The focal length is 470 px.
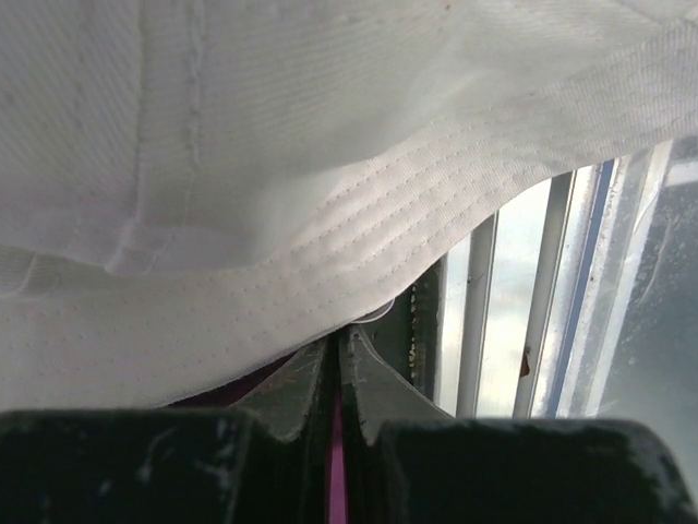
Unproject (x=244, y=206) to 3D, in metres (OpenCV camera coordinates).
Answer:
(-0.025, -0.013, 0.113)

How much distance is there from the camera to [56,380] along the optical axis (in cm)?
12.5

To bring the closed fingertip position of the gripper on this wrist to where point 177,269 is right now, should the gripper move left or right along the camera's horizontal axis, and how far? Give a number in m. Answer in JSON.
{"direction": "left", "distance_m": 0.040}

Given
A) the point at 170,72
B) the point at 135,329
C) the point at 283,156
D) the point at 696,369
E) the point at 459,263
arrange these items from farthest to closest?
the point at 696,369
the point at 459,263
the point at 135,329
the point at 283,156
the point at 170,72

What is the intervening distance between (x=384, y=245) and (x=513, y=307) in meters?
0.072

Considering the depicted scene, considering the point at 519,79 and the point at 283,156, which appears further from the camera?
the point at 519,79

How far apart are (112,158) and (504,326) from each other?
0.486 ft

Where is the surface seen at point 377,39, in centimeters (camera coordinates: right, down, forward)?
(0.6, -4.8, 10.1)

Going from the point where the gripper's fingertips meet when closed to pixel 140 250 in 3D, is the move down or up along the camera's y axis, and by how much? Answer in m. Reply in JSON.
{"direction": "up", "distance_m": 0.024}

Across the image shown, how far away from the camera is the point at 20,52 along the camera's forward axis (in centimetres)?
7.9

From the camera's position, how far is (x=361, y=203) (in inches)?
5.34

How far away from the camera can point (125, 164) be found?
94 mm

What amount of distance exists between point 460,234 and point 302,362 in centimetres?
6.6

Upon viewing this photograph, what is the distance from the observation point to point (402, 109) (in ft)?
0.394

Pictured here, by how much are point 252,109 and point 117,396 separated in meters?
0.088

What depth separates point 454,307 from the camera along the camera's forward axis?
0.172 m

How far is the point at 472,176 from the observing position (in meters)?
0.141

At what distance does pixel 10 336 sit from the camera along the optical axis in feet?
0.398

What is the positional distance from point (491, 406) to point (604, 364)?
0.058 meters

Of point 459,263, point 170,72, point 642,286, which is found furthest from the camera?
point 642,286

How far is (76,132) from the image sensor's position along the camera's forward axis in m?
0.088

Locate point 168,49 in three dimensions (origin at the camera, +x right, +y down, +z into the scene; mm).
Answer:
(-34, -39, 87)

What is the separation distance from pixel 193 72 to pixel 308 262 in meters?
0.061

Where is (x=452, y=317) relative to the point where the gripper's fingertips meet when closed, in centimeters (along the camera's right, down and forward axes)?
(4.1, -0.1, 2.6)

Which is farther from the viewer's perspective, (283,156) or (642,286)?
(642,286)

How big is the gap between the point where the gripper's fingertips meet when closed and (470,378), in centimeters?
7.3
